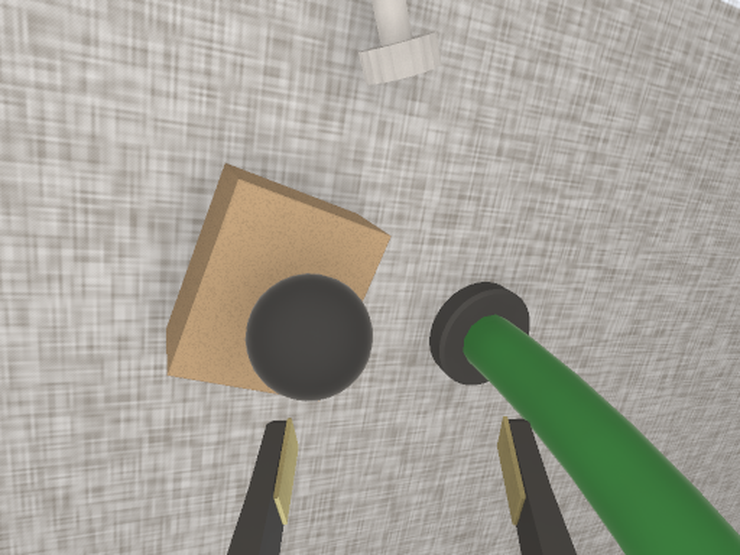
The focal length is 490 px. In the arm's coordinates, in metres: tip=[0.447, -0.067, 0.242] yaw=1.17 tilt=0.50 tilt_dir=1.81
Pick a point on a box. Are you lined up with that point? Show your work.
Box: pixel (253, 259)
Spot straight below the gripper: (259, 231)
Gap right in the image ≈ -0.005 m
Gap up in the image ≈ -0.015 m
Image right, in the arm's axes = (cos(yaw), sin(yaw)) = (cos(1.17), sin(1.17)) = (0.390, 0.921)
Image up, in the arm's axes = (-sin(yaw), cos(yaw)) = (-0.921, 0.390)
Move = gap right × image right + gap up × image up = -0.005 × (0.390, 0.921) + (-0.015) × (-0.921, 0.390) = (0.012, -0.010) m
New position = tip + move = (0.447, -0.067) + (0.012, -0.010) = (0.459, -0.077) m
Distance to move = √(0.012² + (-0.010)²) = 0.016 m
Lined up (within 0.02 m)? 0.016 < 0.02, so yes
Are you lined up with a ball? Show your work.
Ball: pixel (308, 337)
Spot straight below the gripper: (259, 231)
Gap right in the image ≈ 0.007 m
Gap up in the image ≈ -0.035 m
Image right, in the arm's axes = (cos(yaw), sin(yaw)) = (cos(1.17), sin(1.17)) = (0.390, 0.921)
Image up, in the arm's axes = (-sin(yaw), cos(yaw)) = (-0.921, 0.390)
Move = gap right × image right + gap up × image up = 0.007 × (0.390, 0.921) + (-0.035) × (-0.921, 0.390) = (0.035, -0.007) m
New position = tip + move = (0.447, -0.067) + (0.035, -0.007) = (0.482, -0.074) m
Distance to move = √(0.035² + (-0.007)²) = 0.036 m
Lined up (within 0.02 m)? 0.036 ≥ 0.02, so no
